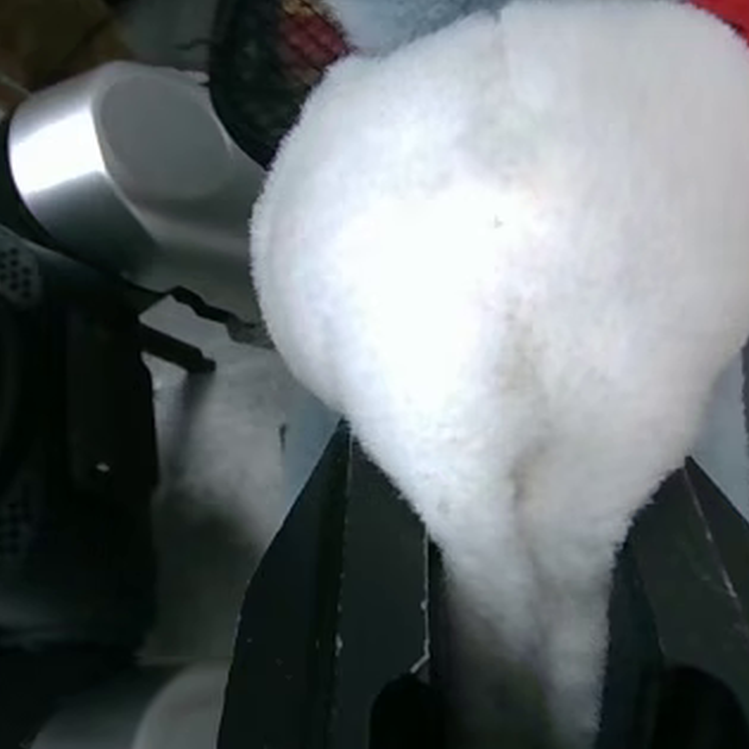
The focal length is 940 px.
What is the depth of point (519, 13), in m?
0.067
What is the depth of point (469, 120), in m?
0.064
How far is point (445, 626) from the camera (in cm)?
6.5
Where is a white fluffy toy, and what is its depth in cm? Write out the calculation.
Pixel: (526, 219)
Endpoints: (258, 283), (737, 358)
Apparent size = √((737 - 258)² + (358 - 283)²) = 485 px
Real size ≈ 3.5 cm
Depth = focal length · real size / apparent size = 940 · 3.5 / 485 = 6.8 cm
